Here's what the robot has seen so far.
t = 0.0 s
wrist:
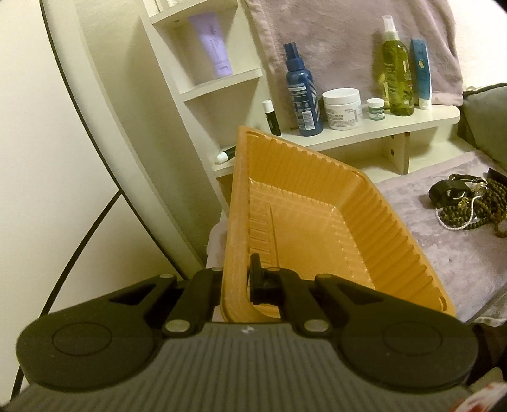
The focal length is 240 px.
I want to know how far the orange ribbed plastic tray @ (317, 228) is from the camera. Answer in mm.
282 millimetres
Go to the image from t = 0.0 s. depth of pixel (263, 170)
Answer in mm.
311 millimetres
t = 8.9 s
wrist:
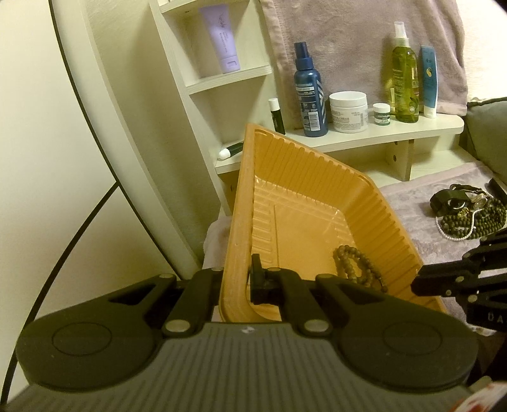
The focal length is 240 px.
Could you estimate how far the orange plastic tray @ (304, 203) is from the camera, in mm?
311 millimetres
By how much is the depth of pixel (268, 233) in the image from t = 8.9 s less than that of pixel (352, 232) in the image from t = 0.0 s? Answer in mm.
68 millimetres
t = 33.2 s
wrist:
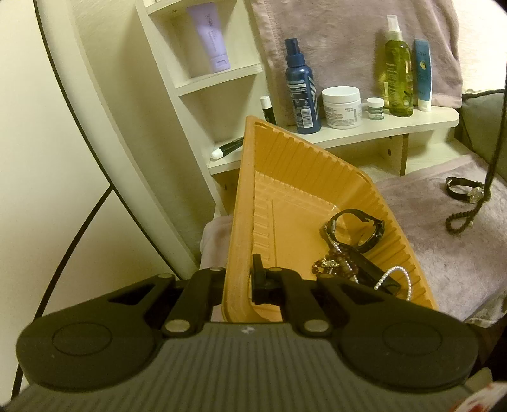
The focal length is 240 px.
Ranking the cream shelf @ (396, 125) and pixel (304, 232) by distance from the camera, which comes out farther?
the cream shelf @ (396, 125)
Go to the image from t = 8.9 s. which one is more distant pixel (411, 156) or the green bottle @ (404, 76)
pixel (411, 156)
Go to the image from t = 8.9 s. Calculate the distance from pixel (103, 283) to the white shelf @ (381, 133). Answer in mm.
511 millimetres
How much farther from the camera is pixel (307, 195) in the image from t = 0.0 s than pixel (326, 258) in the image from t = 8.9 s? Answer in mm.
91 millimetres
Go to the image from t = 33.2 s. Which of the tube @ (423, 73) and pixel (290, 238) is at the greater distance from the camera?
the tube @ (423, 73)
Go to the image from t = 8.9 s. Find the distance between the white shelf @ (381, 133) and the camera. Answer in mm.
309 millimetres
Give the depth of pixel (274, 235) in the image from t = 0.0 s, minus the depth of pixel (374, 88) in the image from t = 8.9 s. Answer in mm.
-89 millimetres
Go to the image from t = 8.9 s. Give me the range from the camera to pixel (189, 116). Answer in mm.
301 millimetres
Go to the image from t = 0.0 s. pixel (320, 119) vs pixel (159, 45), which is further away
pixel (320, 119)
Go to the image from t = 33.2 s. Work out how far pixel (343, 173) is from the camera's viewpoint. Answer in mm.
309 millimetres
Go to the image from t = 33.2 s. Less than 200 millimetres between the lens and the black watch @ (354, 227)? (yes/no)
no
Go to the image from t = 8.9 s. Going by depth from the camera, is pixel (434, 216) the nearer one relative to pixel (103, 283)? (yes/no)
yes
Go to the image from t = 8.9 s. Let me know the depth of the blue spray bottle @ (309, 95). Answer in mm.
308 millimetres
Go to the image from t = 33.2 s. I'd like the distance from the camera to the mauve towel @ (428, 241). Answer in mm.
238 millimetres
